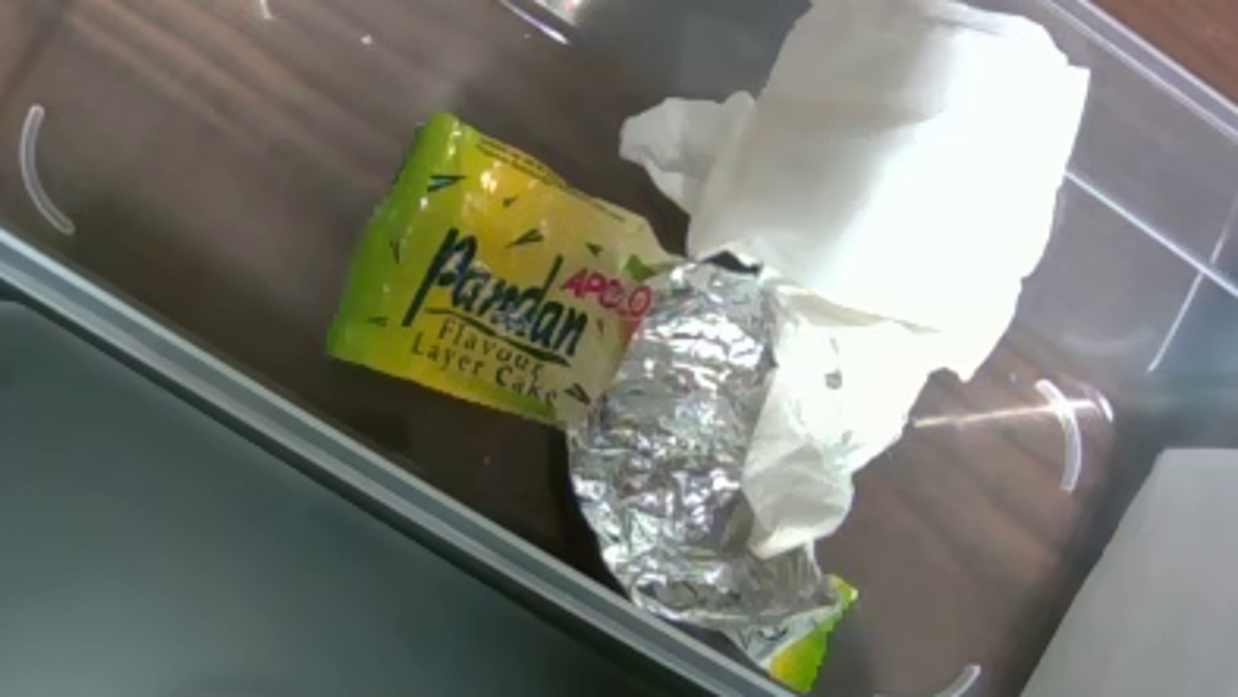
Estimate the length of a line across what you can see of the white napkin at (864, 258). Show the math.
True span ~ 9.5 cm
Edges: (689, 101), (981, 363)
Apparent span = sqrt((981 - 689)**2 + (363 - 101)**2) = 392 px
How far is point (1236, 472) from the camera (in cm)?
23.7
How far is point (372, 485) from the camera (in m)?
0.157
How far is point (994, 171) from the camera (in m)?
0.196
